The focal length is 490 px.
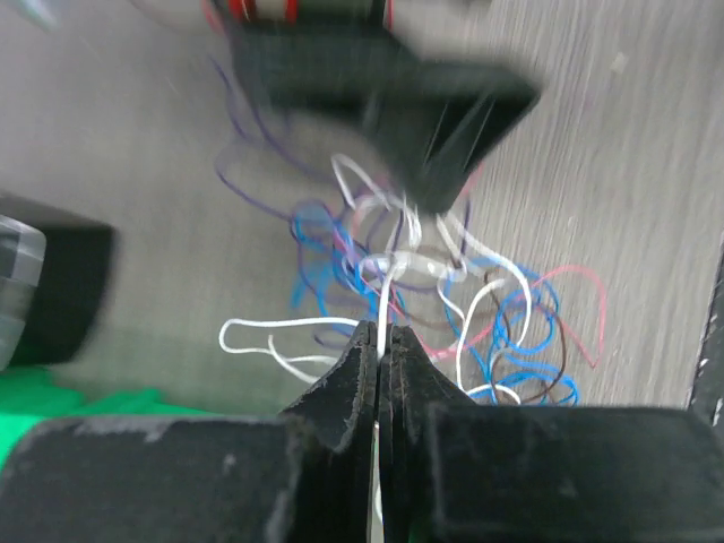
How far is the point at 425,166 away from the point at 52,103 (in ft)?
0.89

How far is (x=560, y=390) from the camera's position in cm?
31.6

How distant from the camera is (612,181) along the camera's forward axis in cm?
31.4

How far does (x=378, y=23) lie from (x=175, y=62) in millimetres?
222

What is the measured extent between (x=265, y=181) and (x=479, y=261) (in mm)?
149

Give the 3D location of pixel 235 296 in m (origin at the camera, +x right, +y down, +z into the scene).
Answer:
(-0.081, 0.017, 0.323)

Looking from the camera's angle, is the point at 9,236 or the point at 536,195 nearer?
the point at 9,236

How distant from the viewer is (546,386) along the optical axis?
1.039 feet

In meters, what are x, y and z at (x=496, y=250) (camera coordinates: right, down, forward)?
(0.089, -0.014, 0.317)

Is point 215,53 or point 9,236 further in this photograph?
point 215,53

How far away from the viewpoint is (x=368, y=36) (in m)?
0.14

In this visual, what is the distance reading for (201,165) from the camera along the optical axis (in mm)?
323

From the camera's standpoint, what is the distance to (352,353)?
0.12 meters

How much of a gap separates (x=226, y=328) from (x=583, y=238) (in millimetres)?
242

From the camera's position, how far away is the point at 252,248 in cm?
32.2

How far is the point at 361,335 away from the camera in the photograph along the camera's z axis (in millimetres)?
130
